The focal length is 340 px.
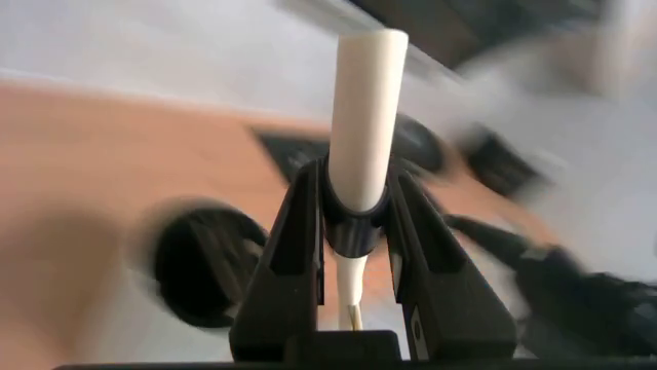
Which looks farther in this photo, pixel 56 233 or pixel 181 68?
pixel 181 68

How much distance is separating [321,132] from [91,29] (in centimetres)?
66.4

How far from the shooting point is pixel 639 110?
101.9 centimetres

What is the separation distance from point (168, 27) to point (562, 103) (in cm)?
128.2

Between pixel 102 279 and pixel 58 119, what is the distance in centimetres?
30.1

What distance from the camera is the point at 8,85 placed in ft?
1.705

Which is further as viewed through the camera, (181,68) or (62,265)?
(181,68)

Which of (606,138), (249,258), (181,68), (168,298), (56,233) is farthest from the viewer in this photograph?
(606,138)

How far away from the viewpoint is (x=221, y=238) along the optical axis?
324 millimetres

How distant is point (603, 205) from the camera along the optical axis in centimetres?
118.3

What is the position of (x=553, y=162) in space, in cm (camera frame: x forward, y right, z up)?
(128.4, 88.1, 11.0)

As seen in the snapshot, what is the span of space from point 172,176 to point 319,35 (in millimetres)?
505

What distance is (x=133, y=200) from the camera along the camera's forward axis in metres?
0.519

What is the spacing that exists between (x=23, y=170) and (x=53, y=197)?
0.057 metres

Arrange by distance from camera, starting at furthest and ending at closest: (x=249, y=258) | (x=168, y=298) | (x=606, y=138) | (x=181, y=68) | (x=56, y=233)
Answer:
1. (x=606, y=138)
2. (x=181, y=68)
3. (x=56, y=233)
4. (x=249, y=258)
5. (x=168, y=298)

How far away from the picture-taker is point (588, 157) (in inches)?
47.43

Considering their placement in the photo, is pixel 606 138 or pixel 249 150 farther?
pixel 606 138

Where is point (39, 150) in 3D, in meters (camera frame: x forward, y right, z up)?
(0.479, -0.426, 0.059)

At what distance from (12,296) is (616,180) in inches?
61.27

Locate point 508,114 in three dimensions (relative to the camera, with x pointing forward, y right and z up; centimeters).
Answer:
(133.3, 72.9, 30.9)

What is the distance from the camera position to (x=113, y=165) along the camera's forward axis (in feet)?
1.767

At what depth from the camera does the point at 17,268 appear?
0.369 m

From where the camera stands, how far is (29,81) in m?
0.551
